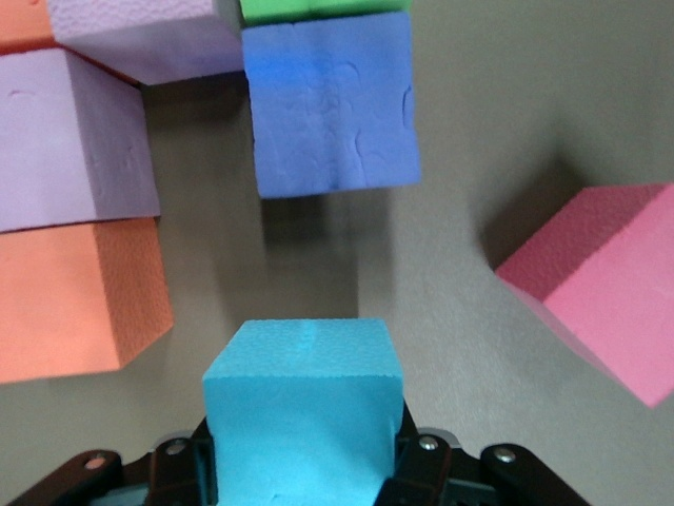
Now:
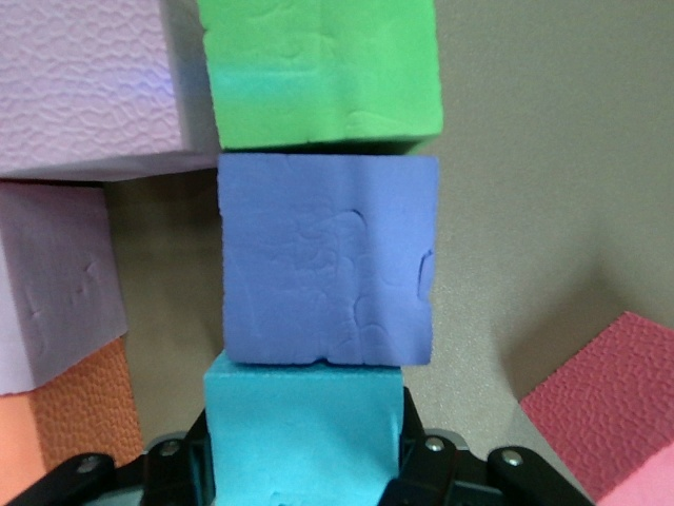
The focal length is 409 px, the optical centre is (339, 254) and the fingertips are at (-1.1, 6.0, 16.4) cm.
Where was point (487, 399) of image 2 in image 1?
[466, 269]
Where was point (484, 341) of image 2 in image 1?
[463, 218]
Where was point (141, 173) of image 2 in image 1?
[172, 71]
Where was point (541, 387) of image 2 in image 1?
[513, 257]
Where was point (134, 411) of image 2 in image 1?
[165, 286]
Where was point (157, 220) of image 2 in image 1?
[183, 118]
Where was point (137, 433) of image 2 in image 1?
[168, 305]
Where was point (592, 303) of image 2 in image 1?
[555, 181]
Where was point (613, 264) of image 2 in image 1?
[571, 146]
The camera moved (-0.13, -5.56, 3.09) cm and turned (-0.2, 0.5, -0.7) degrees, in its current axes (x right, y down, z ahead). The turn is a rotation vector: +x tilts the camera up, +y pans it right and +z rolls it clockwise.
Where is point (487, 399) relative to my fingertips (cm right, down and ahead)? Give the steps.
Same point in image 1: (466, 269)
Lens distortion: small
With the camera's turn undone = (466, 269) rotated by (0.2, -0.5, 0.7) degrees = (462, 269)
Shift in y = 269 - 399 = -130 px
Pixels from centre = 269 - 254 = 15 px
Depth = (focal length * move down - pixels from centre * move ahead) / shift = (409 * (-5.56) - 15 * 3.09) / (-130) = (-2274.04 - 46.35) / (-130) = -2320.39 / (-130) = 17.8 cm
Right of the camera = (x - centre x) * depth / focal length = (487 - 339) * 17.8 / 409 = 6.4 cm
Down from the camera = (y - centre y) * depth / focal length = (399 - 254) * 17.8 / 409 = 6.3 cm
From the fingertips = (right, down, depth) - fingertips = (6.4, 6.3, 17.8) - (-1.1, 6.0, 16.4) = (7.5, 0.3, 1.4) cm
Between the fingers? no
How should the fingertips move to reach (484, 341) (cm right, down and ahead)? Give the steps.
Same point in image 1: (463, 218)
Lens distortion: small
With the camera's turn undone = (463, 218) rotated by (0.2, -0.5, 0.7) degrees = (460, 218)
Shift in y = 218 - 341 = -123 px
Pixels from centre = 218 - 254 = -36 px
Depth = (focal length * move down - pixels from centre * move ahead) / shift = (409 * (-5.56) - (-36) * 3.09) / (-123) = (-2274.04 - (-111.24)) / (-123) = -2162.8 / (-123) = 17.6 cm
Right of the camera = (x - centre x) * depth / focal length = (484 - 339) * 17.6 / 409 = 6.2 cm
Down from the camera = (y - centre y) * depth / focal length = (341 - 254) * 17.6 / 409 = 3.7 cm
From the fingertips = (right, down, depth) - fingertips = (6.2, 3.7, 17.6) - (-1.1, 6.0, 16.4) = (7.3, -2.3, 1.2) cm
Between the fingers? no
